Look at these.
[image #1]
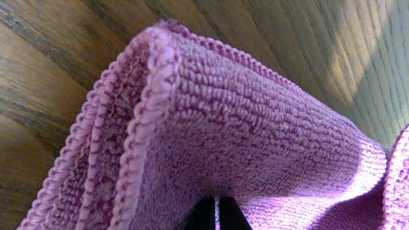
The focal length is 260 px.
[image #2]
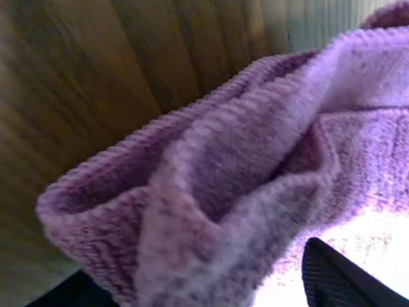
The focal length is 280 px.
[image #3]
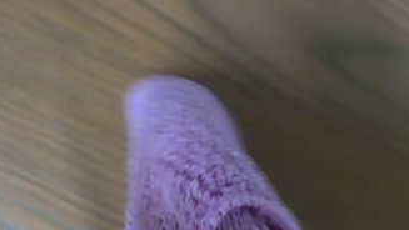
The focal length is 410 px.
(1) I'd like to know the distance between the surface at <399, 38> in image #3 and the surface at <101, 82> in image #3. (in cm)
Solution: Around 22.5 cm
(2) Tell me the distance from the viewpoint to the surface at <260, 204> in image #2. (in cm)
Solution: Around 6.4 cm
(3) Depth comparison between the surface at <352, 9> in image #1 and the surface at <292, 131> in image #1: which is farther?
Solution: The surface at <352, 9> in image #1
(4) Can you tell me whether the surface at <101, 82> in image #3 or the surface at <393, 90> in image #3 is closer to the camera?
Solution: The surface at <101, 82> in image #3
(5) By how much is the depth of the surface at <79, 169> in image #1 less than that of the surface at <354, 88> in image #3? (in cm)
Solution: 22.6 cm
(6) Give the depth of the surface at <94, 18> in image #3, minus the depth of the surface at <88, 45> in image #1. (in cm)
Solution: 19.7 cm
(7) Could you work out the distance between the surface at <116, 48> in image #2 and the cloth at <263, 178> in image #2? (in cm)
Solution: Around 4.9 cm
